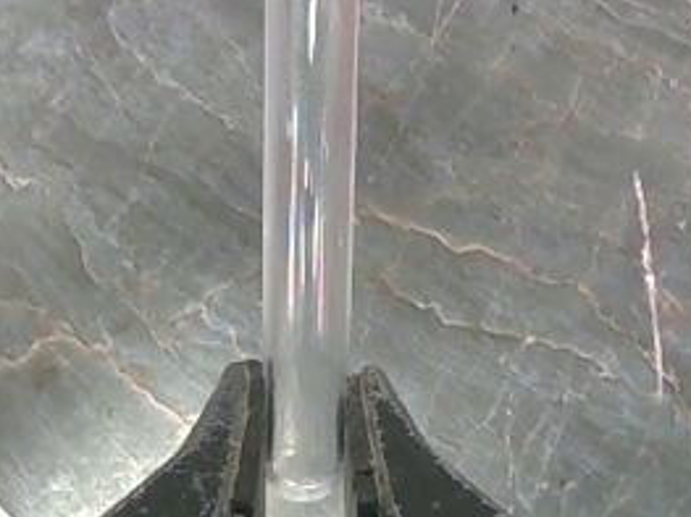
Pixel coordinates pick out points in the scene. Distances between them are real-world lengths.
The straight-line distance between the spot at 98,465 and the spot at 624,444 is 146 mm.
Measured from the camera, the spot at 663,376 is 292 mm away.
The direct distance between the spot at 421,313 and the spot at 584,137 works out to 75 mm.
From the lens, the spot at 187,82 is about 324 mm away.
Seen from the camera, the spot at 513,30 lies at a depth of 328 mm.
Measured from the camera, the spot at 98,465 is 286 mm away.
